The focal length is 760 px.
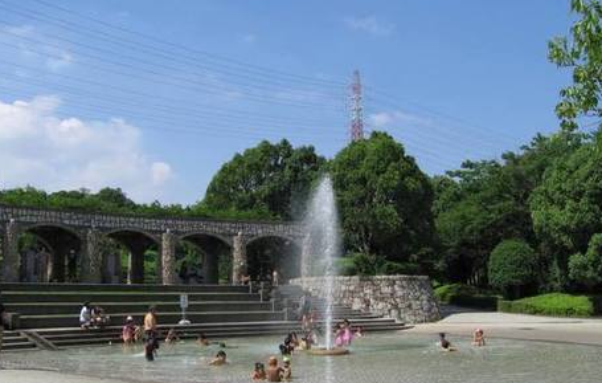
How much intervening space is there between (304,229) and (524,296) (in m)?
15.2

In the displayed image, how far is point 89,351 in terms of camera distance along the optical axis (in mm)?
20457

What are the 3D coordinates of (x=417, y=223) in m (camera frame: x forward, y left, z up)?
(43.70, -6.66, -1.81)

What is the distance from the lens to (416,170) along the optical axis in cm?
4398

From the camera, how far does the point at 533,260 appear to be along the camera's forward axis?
45.7m

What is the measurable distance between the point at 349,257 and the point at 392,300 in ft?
13.6

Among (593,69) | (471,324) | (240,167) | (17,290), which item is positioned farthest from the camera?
(240,167)

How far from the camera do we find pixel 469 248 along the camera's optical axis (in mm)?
53426

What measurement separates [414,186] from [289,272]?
9.79 metres

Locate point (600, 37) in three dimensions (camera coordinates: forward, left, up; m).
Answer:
(8.63, -3.37, 1.73)

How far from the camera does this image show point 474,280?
59.1 m

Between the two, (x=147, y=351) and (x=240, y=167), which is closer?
(x=147, y=351)

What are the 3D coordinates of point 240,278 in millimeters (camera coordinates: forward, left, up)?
(42144, 3381, -4846)

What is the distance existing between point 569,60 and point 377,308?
27.7 meters

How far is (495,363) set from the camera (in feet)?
60.2

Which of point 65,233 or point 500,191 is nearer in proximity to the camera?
point 65,233

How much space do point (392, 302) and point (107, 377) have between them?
946 inches

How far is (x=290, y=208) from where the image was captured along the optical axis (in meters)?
60.7

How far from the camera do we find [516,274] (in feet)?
147

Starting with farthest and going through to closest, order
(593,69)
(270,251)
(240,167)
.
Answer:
(240,167), (270,251), (593,69)

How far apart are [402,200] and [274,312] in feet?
47.0

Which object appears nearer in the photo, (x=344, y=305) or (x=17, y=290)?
(x=17, y=290)

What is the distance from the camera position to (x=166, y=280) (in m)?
40.6
